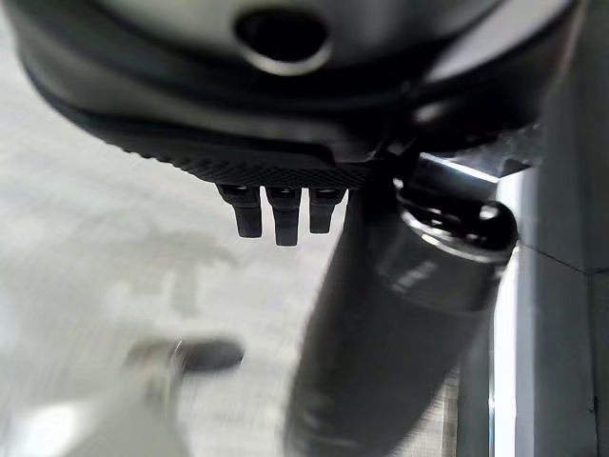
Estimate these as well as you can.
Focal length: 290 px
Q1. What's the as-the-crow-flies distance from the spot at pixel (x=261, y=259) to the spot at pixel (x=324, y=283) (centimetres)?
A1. Approx. 55.0 cm

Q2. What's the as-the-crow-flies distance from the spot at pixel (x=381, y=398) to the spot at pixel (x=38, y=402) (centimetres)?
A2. Approx. 61.7 cm

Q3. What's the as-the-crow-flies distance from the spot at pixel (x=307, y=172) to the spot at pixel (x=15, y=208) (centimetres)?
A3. Approx. 65.6 cm

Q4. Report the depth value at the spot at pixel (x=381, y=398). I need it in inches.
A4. Approx. 2.9 in

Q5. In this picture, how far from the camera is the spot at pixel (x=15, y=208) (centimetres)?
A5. Approx. 47.9 cm

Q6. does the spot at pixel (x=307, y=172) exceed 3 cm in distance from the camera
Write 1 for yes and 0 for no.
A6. 1

